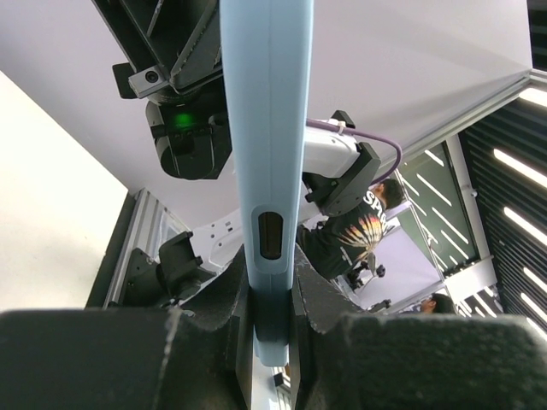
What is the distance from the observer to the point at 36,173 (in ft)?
1.665

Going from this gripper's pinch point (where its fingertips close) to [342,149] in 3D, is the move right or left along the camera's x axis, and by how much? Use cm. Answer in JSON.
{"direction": "right", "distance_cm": 8.1}

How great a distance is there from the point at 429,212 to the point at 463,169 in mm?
725

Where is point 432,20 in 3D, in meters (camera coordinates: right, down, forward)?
(0.324, -0.392, 0.687)

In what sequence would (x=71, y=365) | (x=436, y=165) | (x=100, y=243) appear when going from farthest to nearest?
1. (x=436, y=165)
2. (x=100, y=243)
3. (x=71, y=365)

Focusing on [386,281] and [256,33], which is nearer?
[256,33]

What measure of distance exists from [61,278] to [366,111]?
2.247ft

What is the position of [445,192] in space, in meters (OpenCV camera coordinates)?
(2.365, -0.246, 4.641)

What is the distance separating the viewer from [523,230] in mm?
3921

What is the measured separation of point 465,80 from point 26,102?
2.995ft

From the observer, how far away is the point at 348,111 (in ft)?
2.544

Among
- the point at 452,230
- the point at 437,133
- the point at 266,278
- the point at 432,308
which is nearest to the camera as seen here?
the point at 266,278

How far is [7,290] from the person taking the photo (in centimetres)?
37.4

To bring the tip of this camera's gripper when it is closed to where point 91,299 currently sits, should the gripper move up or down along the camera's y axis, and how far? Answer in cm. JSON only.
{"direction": "down", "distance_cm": 11.1}

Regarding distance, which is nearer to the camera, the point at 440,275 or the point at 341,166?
the point at 341,166

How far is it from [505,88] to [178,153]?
2.899 feet

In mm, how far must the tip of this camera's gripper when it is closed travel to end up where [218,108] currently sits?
162

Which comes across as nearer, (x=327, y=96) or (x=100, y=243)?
(x=100, y=243)

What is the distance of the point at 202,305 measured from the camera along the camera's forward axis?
0.262 feet

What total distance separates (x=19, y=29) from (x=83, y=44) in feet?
0.326

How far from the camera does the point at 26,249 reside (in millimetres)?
424

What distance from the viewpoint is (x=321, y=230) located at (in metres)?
2.098

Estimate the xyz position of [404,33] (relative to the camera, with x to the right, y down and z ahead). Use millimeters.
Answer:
(269, -368, 692)

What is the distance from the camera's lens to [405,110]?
31.57 inches

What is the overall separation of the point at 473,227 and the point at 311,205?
5249mm

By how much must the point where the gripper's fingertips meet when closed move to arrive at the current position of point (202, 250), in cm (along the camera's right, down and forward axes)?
(-10.8, 4.3, 35.1)

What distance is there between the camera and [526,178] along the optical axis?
3.435 meters
